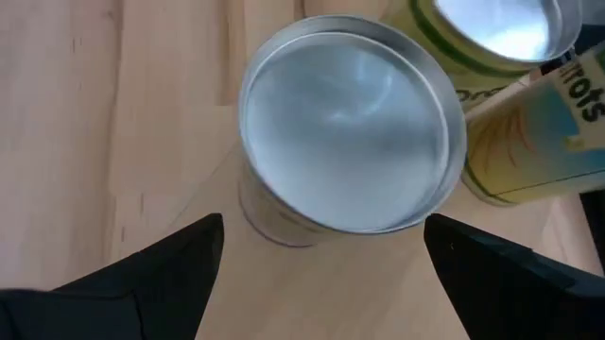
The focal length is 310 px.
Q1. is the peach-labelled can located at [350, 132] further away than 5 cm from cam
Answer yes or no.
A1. yes

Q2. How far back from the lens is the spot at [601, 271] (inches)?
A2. 10.0 in

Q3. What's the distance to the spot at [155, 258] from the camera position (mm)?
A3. 70 mm

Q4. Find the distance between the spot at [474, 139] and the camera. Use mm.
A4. 190 mm

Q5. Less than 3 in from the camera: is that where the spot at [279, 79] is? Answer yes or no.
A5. no

